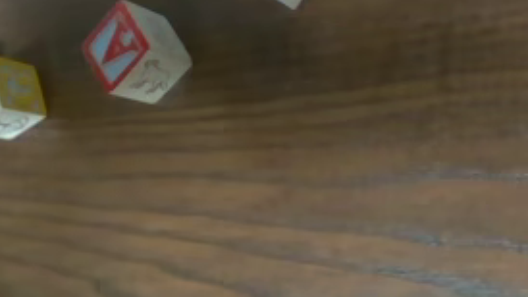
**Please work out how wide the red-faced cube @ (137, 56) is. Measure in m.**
To fit around the red-faced cube @ (137, 56), the fingers should spread 0.04 metres.

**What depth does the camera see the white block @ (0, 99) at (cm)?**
The z-distance from the camera to the white block @ (0, 99) is 31 centimetres.

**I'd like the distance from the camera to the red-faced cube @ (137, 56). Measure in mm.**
Looking through the camera, the red-faced cube @ (137, 56) is about 263 millimetres away.

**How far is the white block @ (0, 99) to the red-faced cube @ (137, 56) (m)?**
The white block @ (0, 99) and the red-faced cube @ (137, 56) are 0.09 metres apart.

